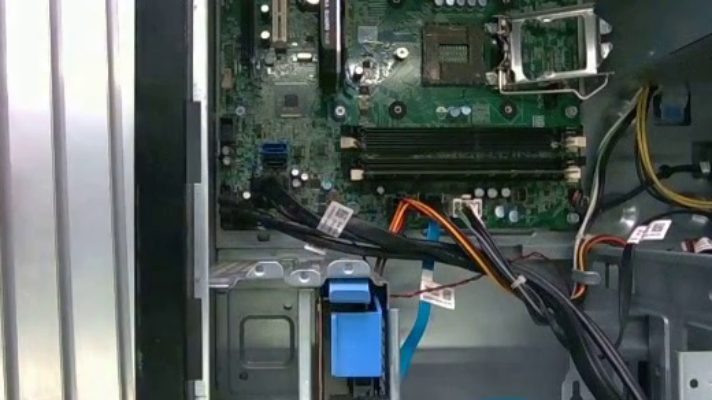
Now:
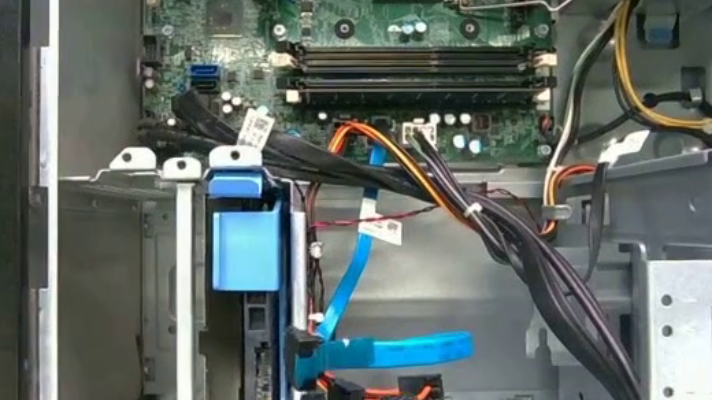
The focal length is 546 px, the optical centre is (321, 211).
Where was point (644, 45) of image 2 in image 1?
[659, 122]
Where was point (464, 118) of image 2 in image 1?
[505, 192]
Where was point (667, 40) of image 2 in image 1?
[680, 118]
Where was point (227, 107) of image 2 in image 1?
[296, 182]
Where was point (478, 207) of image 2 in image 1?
[523, 279]
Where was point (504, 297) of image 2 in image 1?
[538, 347]
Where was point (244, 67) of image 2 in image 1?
[308, 144]
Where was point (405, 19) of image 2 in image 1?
[452, 102]
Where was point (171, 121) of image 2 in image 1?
[246, 194]
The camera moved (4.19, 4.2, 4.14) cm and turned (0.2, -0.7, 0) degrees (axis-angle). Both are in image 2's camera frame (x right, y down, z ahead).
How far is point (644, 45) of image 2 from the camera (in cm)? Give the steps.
In image 1: (659, 122)
Lens distortion: small
Without the rotation = (659, 122) rotated by (-0.2, 0.7, 0) degrees = (668, 123)
Shift in y = 123 − 45 = 78 px
Pixels from centre = 123 − 211 = -88 px
Depth = (focal length × move down − pixels from centre × move ahead) / shift = (546 × 4.2 − (-88) × 4.14) / 78 = (2293.2 − (-364.32)) / 78 = 2657.52 / 78 = 34.1 cm
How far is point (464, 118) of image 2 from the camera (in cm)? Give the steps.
In image 1: (505, 192)
Lens distortion: small
Without the rotation = (505, 192) rotated by (-0.2, 0.7, 0) degrees = (512, 194)
Shift in y = 194 − 118 = 76 px
Pixels from centre = 194 − 211 = -17 px
Depth = (focal length × move down − pixels from centre × move ahead) / shift = (546 × 4.2 − (-17) × 4.14) / 76 = (2293.2 − (-70.38)) / 76 = 2363.58 / 76 = 31.1 cm
